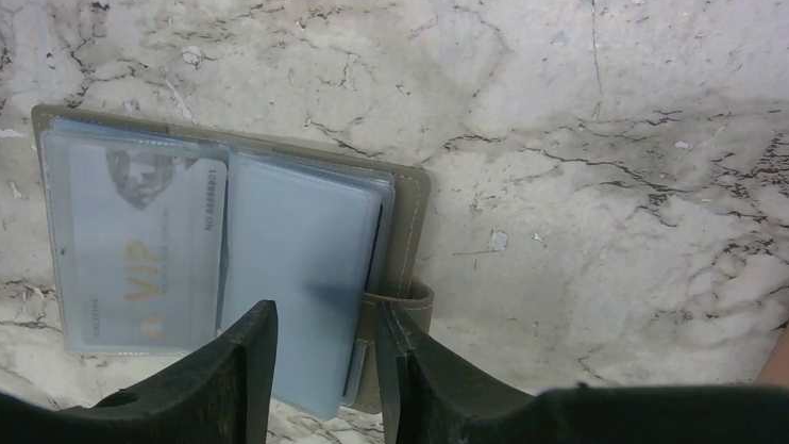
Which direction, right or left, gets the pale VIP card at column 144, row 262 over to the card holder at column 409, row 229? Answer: right
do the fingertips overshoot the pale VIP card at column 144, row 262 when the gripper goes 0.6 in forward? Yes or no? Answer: no
